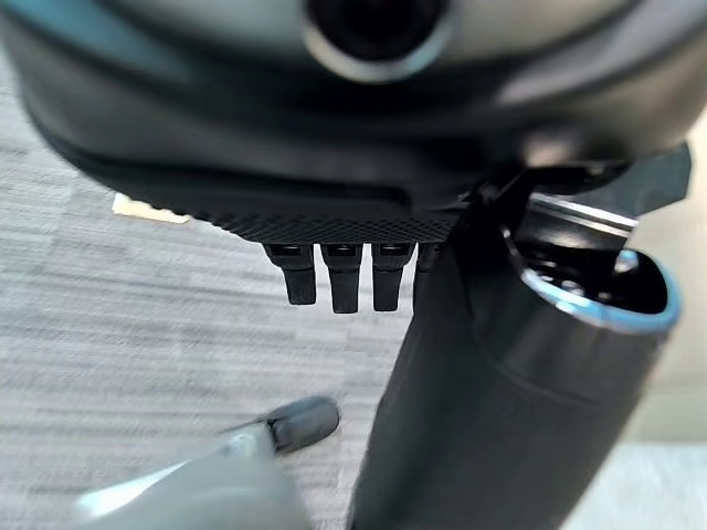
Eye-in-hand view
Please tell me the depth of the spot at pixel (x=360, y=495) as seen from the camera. 97 mm.
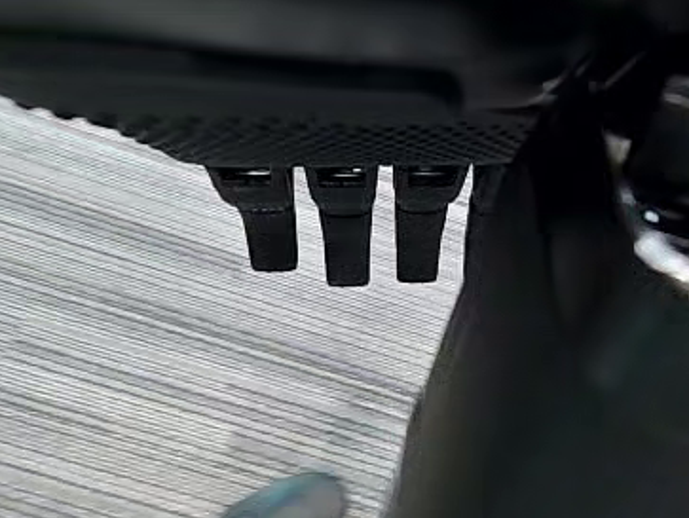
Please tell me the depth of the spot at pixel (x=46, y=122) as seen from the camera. 635 mm.
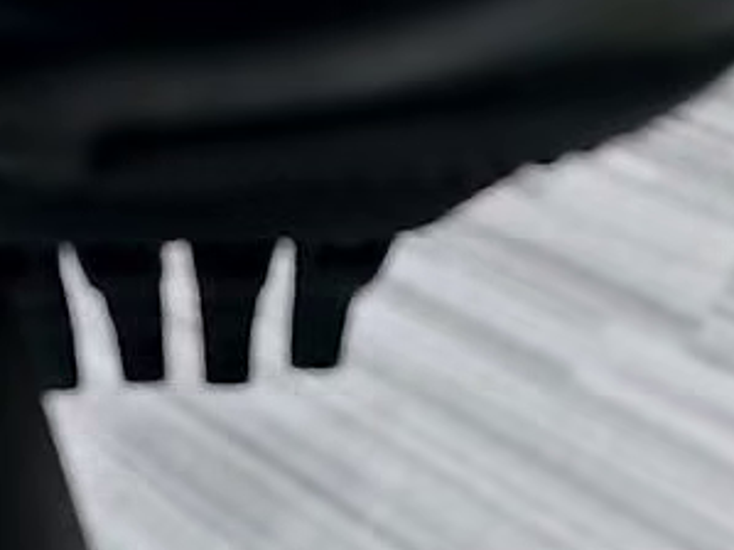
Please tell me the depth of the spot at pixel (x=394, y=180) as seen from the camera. 74 mm.
